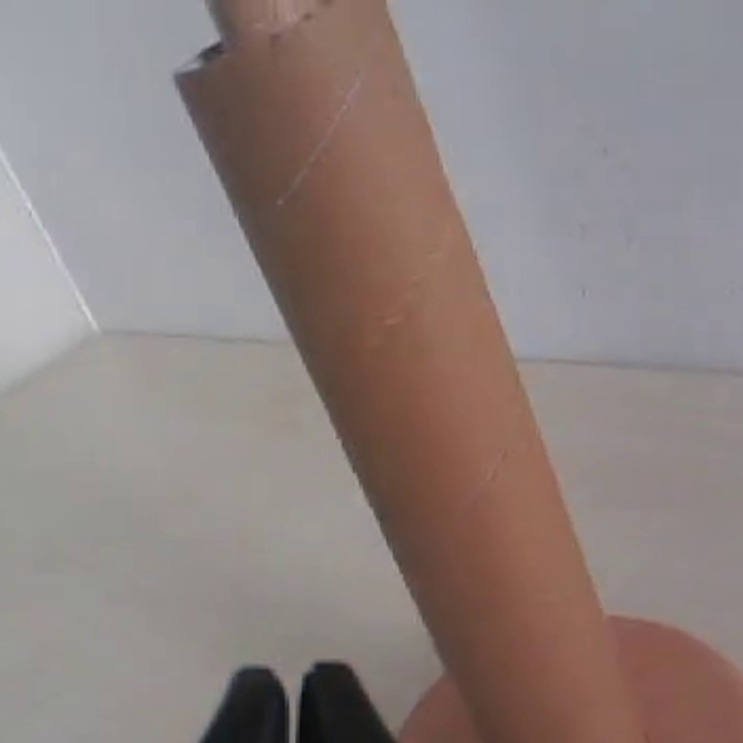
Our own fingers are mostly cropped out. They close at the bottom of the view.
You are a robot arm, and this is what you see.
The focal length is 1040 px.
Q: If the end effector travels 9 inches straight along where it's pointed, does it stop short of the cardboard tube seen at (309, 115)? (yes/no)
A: no
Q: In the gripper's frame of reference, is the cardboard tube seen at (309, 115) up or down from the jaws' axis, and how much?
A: 2.5 inches up
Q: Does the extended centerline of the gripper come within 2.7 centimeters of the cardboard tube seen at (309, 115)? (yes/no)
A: no
